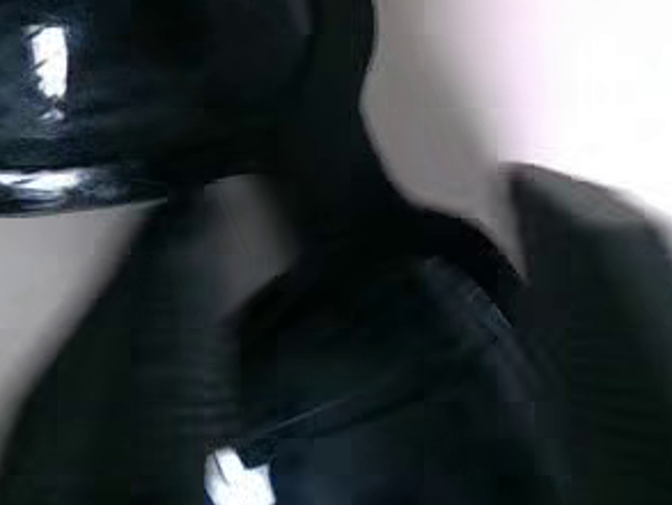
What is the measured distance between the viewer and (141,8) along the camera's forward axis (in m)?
0.09

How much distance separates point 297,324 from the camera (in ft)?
0.32

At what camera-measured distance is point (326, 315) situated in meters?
0.10

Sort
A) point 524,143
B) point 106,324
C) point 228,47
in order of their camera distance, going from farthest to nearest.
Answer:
point 524,143 → point 228,47 → point 106,324

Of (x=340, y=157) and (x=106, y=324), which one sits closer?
(x=106, y=324)

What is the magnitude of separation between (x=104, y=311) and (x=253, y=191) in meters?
0.03

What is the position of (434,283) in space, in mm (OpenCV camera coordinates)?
(11, 3, 106)

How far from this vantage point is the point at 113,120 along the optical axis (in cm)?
8.8

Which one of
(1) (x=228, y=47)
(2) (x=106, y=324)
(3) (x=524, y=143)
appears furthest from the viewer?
(3) (x=524, y=143)

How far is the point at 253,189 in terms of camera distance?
97 mm

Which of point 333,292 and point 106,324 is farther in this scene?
point 333,292

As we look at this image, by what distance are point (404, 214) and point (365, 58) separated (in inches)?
0.73

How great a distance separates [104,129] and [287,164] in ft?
0.07

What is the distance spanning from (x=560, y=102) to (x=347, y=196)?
0.05 m

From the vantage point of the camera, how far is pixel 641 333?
0.234 ft

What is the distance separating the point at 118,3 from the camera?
86 mm

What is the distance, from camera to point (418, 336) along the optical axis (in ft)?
0.34

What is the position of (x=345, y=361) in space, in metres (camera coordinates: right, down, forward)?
(0.001, 0.012, 0.101)

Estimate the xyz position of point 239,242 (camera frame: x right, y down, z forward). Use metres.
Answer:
(-0.010, -0.001, 0.095)

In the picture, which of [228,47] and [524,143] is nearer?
[228,47]

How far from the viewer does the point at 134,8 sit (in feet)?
0.28

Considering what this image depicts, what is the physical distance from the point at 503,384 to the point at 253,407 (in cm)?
3.0
